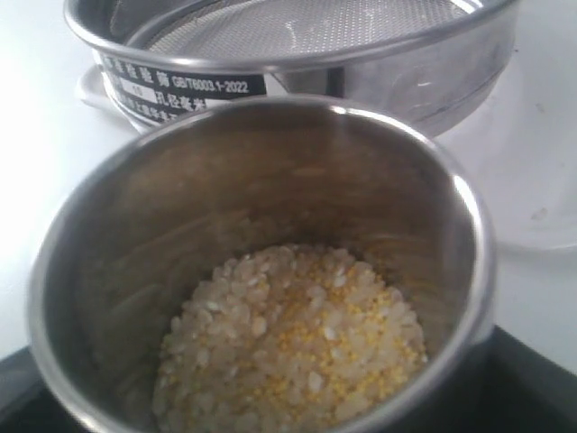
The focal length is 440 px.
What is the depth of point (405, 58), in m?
0.151
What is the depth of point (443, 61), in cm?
15.7
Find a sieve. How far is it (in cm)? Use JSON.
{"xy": [424, 60], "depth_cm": 15.4}
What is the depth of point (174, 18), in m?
0.290
